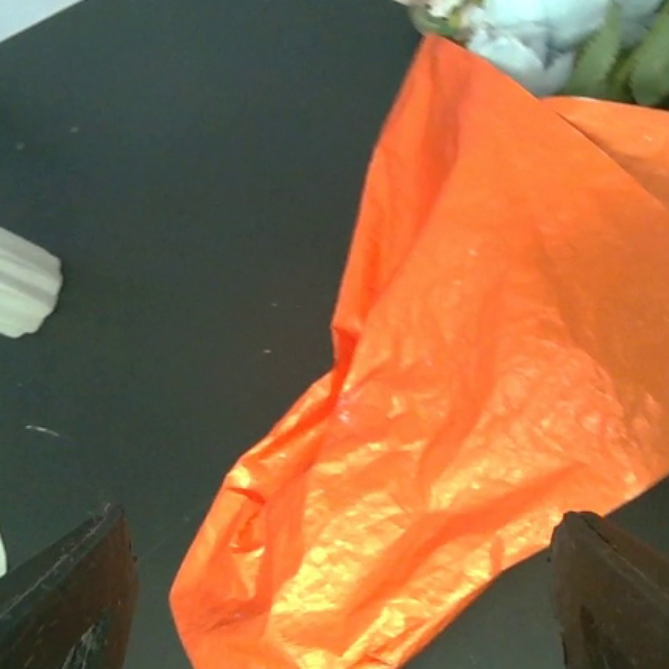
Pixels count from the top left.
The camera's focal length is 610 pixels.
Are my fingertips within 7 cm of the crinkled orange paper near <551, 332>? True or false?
false
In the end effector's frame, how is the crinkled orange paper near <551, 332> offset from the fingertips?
7.4 cm right, 2.0 cm down, 12.0 cm forward
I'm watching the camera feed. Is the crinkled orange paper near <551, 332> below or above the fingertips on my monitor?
above
